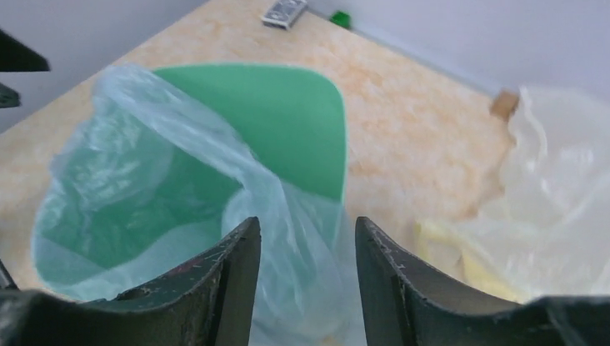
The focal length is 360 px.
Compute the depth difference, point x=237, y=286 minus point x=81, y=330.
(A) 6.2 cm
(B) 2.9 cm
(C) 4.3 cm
A
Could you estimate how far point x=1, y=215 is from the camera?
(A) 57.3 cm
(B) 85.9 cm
A
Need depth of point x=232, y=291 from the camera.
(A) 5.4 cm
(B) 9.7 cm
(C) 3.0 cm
B
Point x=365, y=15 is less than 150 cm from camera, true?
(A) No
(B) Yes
B
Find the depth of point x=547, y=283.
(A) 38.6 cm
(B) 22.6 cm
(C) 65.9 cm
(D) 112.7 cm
A
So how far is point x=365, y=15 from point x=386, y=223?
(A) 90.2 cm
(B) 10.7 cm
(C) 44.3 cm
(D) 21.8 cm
C
